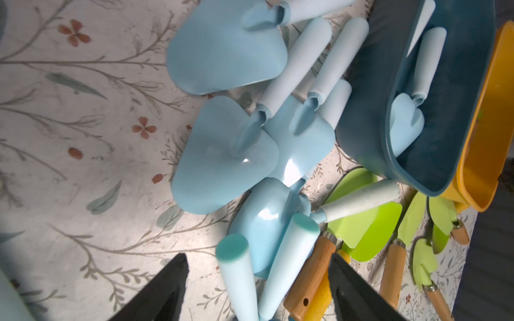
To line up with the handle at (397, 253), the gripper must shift right.
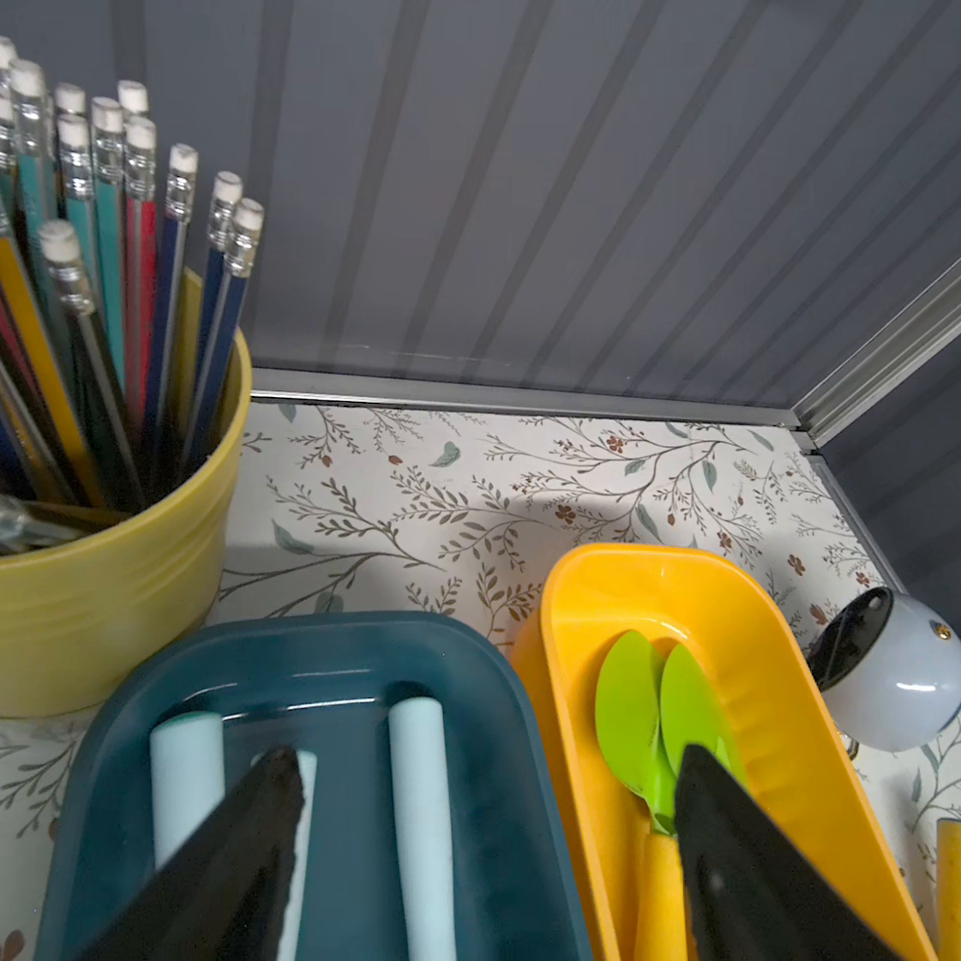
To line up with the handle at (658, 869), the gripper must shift right.
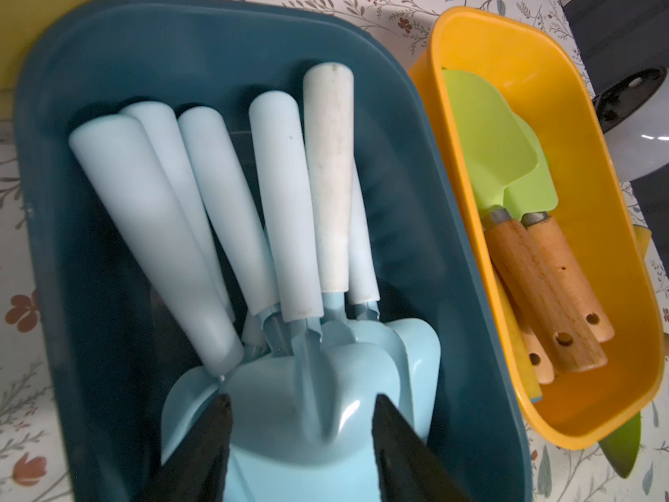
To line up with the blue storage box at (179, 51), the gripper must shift left.
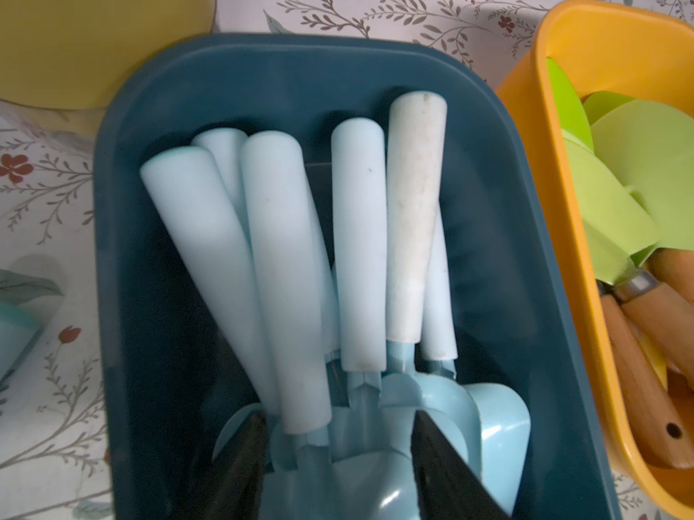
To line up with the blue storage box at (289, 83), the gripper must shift left.
